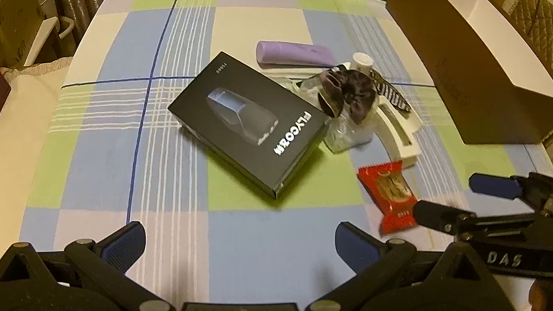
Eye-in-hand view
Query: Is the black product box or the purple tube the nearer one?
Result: black product box
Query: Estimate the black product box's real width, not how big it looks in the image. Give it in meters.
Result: 0.079
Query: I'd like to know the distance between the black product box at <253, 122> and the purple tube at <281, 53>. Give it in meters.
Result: 0.146
